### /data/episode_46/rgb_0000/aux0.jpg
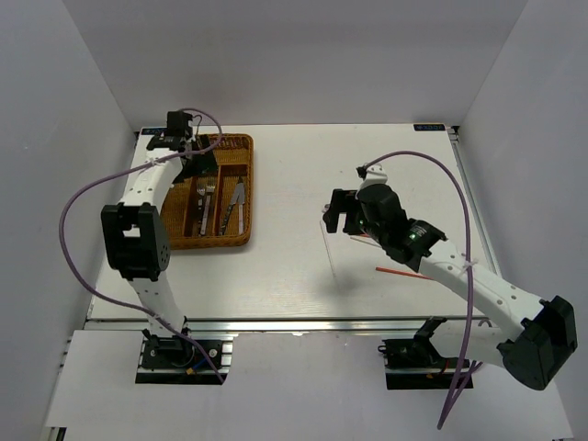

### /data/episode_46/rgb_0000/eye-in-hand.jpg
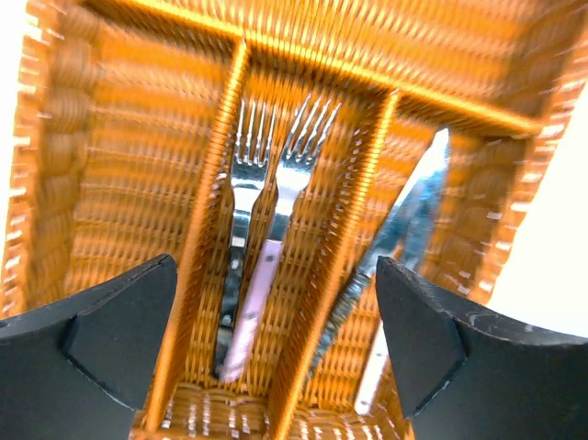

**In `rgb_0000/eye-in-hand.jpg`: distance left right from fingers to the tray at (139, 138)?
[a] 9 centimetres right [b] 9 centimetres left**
[b] 9 centimetres left

